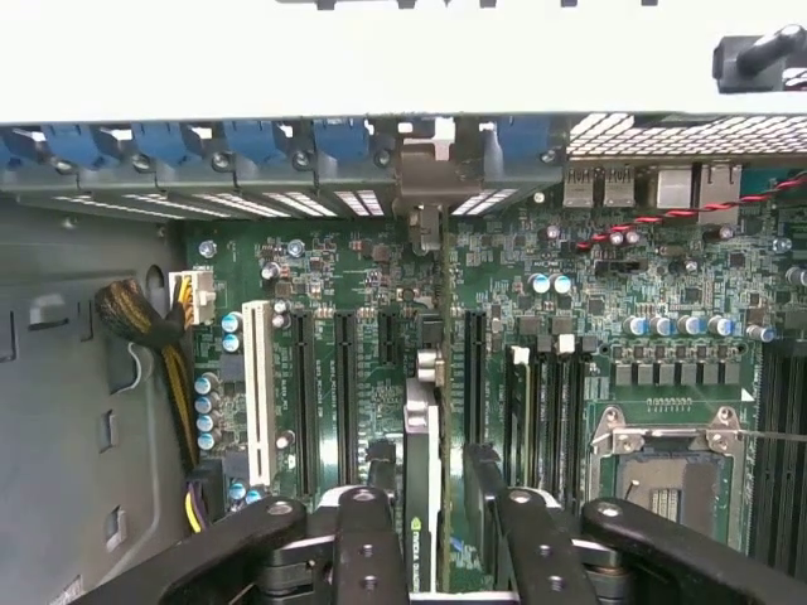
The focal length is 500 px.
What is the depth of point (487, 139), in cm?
12.0
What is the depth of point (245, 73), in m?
0.081
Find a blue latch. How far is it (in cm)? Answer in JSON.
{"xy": [85, 145], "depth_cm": 11.3}
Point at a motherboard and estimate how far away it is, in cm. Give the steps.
Location: (603, 362)
Endpoints: (197, 420), (762, 361)
Apparent size = √((762 − 197)² + (420 − 361)²) = 568 px
True size ≈ 27.2 cm
Depth = focal length × true size ÷ apparent size = 500 × 27.2 ÷ 568 = 23.9 cm
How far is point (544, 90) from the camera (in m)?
0.082
